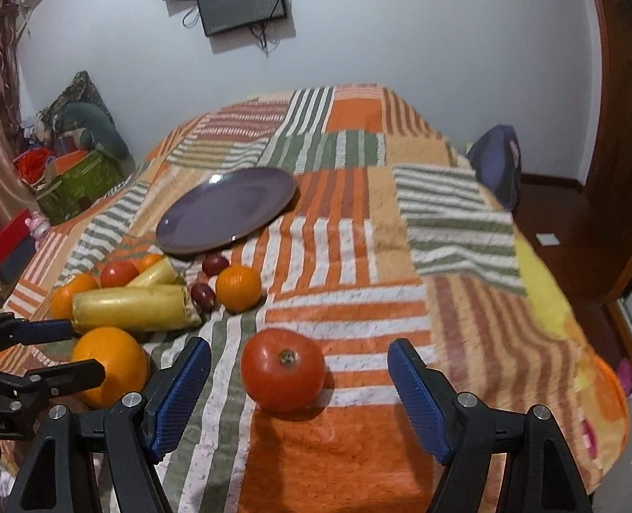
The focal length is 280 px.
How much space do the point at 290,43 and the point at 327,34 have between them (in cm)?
18.0

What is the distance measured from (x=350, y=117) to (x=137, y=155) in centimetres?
150.0

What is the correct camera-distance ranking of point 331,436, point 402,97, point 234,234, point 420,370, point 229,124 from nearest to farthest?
point 420,370, point 331,436, point 234,234, point 229,124, point 402,97

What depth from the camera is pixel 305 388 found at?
137 millimetres

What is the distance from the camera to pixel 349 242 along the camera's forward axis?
25.8cm

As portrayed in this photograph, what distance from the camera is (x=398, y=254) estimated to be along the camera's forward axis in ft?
0.807

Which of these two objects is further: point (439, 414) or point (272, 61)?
point (272, 61)

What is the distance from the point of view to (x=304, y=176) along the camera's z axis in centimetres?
39.7

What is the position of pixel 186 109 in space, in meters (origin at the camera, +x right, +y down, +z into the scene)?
(-0.680, -0.804, 1.258)

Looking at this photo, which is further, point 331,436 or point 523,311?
point 523,311

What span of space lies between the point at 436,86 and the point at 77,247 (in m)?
1.524

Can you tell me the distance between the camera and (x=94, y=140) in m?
1.172

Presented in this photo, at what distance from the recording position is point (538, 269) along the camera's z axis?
24.3 cm

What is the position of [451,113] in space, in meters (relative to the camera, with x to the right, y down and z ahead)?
(0.715, -0.749, 1.219)

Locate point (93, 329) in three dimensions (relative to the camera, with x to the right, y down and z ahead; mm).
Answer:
(-165, 53, 157)

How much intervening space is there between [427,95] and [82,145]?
6.218 feet

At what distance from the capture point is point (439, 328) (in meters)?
0.171

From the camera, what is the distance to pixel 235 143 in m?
0.532

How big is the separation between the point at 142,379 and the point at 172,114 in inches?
61.64

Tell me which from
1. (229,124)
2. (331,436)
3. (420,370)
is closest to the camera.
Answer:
(420,370)

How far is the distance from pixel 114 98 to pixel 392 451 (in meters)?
1.899

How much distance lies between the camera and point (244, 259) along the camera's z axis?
0.264 meters

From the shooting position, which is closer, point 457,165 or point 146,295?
point 146,295
